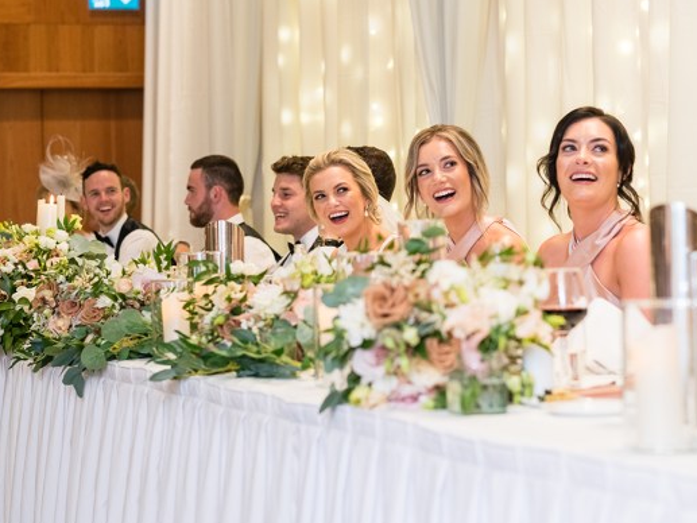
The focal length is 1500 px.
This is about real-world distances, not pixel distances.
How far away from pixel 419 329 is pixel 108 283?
6.72 feet

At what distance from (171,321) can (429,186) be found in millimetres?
1568

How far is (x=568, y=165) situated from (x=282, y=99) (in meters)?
5.62

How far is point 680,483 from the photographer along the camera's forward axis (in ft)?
6.25

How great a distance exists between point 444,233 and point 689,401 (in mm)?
724

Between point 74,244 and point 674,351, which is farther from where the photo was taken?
point 74,244

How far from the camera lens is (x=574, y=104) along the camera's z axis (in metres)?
6.17

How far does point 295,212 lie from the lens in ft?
22.2

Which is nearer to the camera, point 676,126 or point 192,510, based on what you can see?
point 192,510

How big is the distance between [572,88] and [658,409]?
13.9 ft

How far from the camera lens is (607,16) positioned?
18.9 ft

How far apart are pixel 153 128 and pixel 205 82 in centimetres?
63

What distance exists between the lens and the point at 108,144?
11.6m

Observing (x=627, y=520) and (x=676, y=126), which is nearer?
(x=627, y=520)

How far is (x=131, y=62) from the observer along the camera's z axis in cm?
1149

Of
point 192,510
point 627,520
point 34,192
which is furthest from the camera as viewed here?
point 34,192

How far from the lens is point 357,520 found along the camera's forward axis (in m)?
2.61

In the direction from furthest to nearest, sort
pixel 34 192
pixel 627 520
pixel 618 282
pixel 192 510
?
1. pixel 34 192
2. pixel 618 282
3. pixel 192 510
4. pixel 627 520

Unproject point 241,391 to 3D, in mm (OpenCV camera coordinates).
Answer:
(-223, 273, 3143)

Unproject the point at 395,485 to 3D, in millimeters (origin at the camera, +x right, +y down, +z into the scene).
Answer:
(79, 377, 2518)

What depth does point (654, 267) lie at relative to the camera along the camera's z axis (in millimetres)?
2273

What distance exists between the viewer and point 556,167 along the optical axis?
14.8 feet

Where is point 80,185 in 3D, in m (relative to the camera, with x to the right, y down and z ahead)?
(-1.75, -0.50, 9.77)
